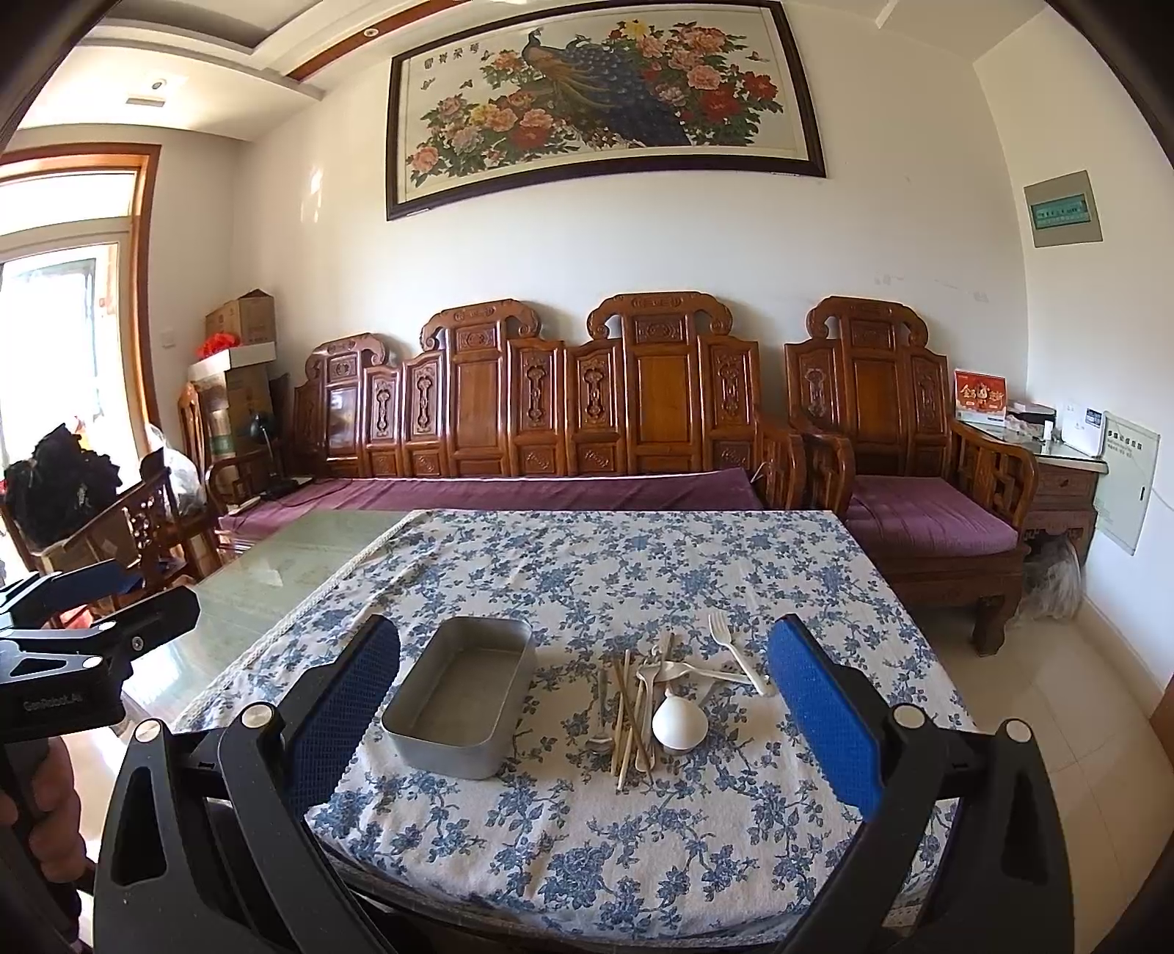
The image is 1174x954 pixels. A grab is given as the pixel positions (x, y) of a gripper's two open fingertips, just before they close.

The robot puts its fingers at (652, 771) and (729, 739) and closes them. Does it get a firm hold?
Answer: No

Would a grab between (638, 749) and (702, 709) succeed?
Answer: Yes

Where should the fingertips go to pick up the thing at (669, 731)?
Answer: [[657, 702], [696, 758]]

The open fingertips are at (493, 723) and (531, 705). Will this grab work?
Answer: No

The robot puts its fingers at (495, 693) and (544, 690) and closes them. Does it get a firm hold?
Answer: Yes

